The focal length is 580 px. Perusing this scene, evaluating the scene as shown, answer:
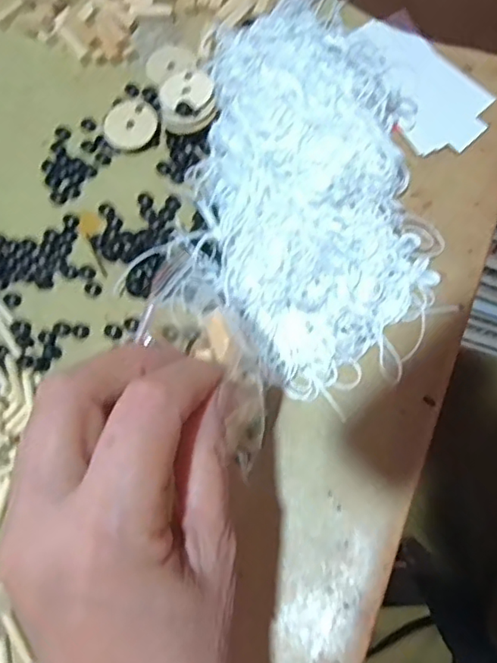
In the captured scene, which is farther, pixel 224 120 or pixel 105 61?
pixel 105 61

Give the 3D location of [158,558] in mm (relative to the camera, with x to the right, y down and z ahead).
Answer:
(-26, 66, 167)

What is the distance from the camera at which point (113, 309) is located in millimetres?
358

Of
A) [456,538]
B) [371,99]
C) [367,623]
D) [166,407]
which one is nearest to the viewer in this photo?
[166,407]

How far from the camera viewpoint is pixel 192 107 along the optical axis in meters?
0.375

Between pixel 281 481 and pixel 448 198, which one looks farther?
pixel 448 198

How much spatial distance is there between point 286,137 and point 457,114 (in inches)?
4.59

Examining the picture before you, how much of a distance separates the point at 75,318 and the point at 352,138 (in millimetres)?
196

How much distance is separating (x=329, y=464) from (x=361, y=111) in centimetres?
20.5

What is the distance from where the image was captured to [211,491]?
0.646 ft

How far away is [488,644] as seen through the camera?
1.271 feet

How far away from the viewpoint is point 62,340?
1.162 feet

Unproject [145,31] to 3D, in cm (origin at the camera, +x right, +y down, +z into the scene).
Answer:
(-7.0, -20.8, 42.4)

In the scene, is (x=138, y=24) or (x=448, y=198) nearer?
(x=448, y=198)

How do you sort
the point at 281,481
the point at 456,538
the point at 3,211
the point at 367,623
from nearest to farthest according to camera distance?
the point at 367,623, the point at 281,481, the point at 3,211, the point at 456,538

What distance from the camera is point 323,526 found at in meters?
0.302

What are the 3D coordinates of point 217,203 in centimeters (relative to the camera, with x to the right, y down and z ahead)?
(-1.8, -7.7, 35.8)

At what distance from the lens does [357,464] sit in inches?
12.08

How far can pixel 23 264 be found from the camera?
1.227 feet

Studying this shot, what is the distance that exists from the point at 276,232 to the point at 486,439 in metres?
0.253

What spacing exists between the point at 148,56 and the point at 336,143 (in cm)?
16.2

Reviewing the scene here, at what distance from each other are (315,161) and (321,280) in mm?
77

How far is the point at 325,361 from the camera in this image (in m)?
0.326
